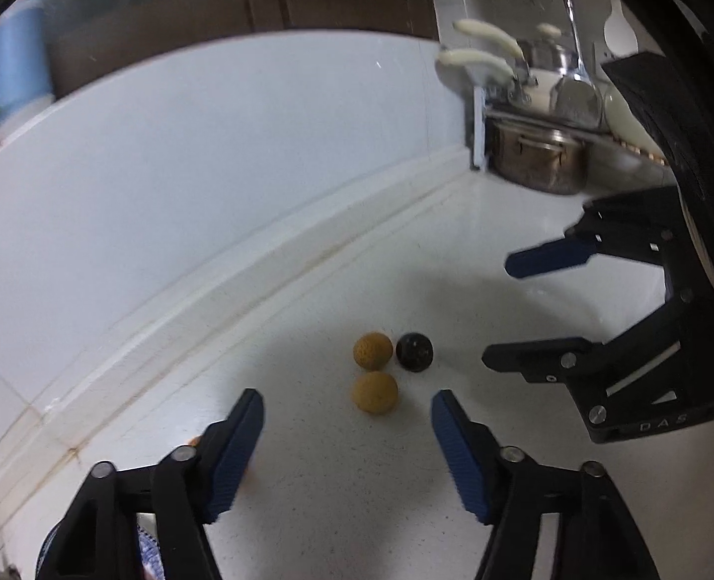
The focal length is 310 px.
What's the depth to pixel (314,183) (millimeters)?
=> 301 millimeters
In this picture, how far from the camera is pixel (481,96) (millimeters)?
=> 410 millimeters
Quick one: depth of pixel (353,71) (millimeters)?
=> 270 millimeters
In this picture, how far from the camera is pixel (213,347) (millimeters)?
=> 247 millimeters
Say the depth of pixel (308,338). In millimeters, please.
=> 244 millimeters
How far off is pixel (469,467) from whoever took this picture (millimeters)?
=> 71 millimeters
